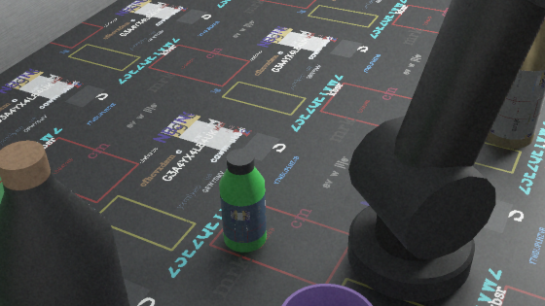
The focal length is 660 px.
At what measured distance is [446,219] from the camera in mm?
642

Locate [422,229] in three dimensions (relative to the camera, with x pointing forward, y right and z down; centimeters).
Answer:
(63.6, 14.3, 7.4)

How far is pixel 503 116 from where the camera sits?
2.910 ft

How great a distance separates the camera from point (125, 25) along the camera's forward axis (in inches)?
48.95

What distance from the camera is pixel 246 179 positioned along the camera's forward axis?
708 mm

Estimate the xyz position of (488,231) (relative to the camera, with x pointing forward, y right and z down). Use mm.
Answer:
(781, 251, 92)

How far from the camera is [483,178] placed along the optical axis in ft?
2.062

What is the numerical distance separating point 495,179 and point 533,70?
142 mm

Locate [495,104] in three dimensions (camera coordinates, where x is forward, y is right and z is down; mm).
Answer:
(604, 199, -43)

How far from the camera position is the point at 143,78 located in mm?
1084

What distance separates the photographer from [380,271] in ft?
2.259

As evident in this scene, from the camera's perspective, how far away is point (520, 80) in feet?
2.785

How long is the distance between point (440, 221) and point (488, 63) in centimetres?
15.8

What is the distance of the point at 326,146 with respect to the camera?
922 millimetres
